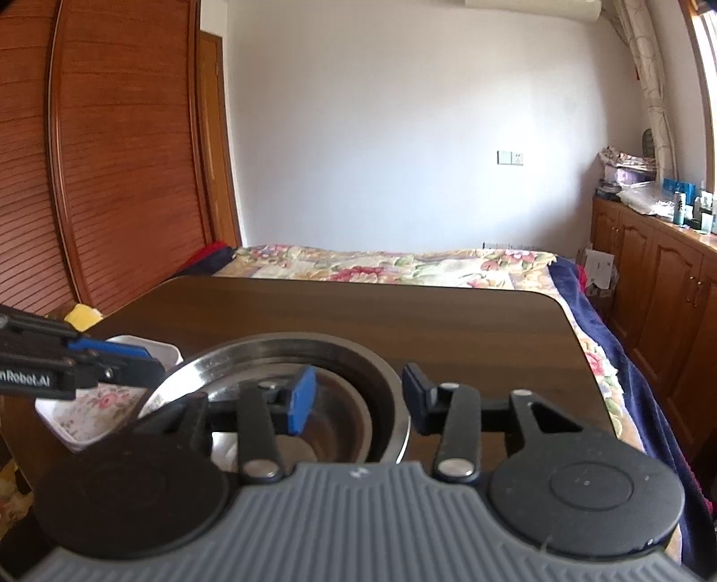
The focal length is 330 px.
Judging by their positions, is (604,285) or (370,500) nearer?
(370,500)

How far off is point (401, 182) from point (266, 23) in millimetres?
1561

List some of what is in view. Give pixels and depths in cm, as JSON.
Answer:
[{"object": "flowered quilt", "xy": [381, 264], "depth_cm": 130.5}]

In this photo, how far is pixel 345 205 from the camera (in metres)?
2.115

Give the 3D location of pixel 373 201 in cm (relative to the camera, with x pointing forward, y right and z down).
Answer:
(205.3, 8.2, -60.7)

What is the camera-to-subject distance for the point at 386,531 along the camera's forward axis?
4.5cm

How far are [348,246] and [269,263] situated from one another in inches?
37.63

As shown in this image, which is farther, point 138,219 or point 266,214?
point 266,214

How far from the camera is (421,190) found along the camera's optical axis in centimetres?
194.3

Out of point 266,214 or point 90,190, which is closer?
point 90,190

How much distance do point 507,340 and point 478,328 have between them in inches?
1.41

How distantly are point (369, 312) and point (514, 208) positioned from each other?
1786 millimetres

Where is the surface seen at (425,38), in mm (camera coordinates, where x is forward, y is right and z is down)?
(1529, 388, -1561)

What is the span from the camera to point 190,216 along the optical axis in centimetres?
121.6

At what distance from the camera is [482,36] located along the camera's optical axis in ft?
4.686

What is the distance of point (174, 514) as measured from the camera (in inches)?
1.71

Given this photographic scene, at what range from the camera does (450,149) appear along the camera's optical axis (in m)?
1.794

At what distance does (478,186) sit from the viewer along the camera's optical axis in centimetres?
183.8
